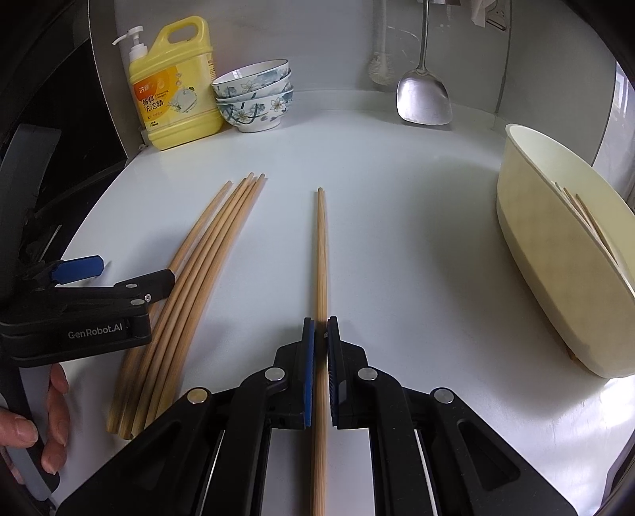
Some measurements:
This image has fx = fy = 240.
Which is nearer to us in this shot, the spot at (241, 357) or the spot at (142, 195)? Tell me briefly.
The spot at (241, 357) is closer to the camera.
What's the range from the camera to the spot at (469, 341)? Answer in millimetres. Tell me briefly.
Depth: 120 millimeters.
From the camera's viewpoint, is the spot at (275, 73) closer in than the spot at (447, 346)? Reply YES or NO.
NO.
